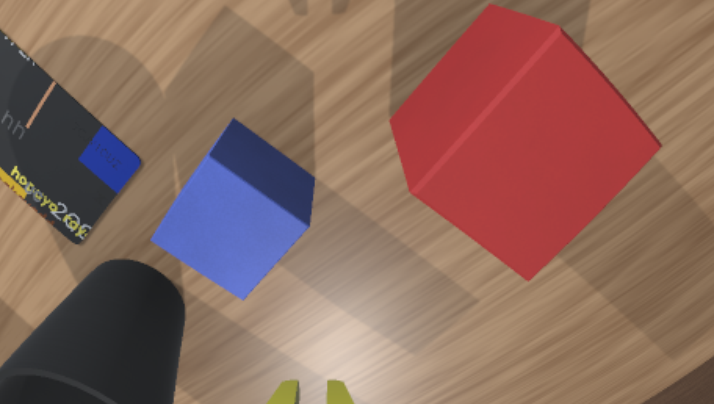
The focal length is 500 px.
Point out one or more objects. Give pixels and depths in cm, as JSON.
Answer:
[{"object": "cup", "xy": [108, 360], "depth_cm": 13.9}, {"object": "block", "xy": [519, 138], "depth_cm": 11.3}, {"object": "card", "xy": [36, 135], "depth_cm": 16.8}]

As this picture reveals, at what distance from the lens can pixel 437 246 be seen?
0.196 metres

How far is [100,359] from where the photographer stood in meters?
0.137

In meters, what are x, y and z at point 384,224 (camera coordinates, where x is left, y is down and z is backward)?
(-0.010, 0.009, -0.191)

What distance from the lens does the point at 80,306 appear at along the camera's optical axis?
0.157 m

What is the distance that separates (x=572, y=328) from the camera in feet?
0.718

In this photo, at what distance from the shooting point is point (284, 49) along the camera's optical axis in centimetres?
16.0

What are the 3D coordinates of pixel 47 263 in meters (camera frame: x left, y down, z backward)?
(0.139, 0.026, -0.195)

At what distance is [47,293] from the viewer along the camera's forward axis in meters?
0.202

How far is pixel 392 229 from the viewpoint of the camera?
192 millimetres

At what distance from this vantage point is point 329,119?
0.172 meters
